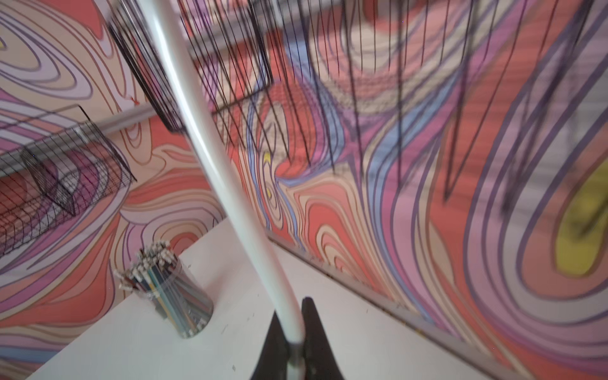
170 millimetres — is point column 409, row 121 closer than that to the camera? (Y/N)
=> N
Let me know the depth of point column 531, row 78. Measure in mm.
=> 168 millimetres
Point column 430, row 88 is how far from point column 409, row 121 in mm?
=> 38 millimetres
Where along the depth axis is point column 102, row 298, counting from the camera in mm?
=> 576 millimetres
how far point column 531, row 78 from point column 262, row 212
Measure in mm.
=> 576 millimetres
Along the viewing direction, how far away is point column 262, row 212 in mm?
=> 646 millimetres
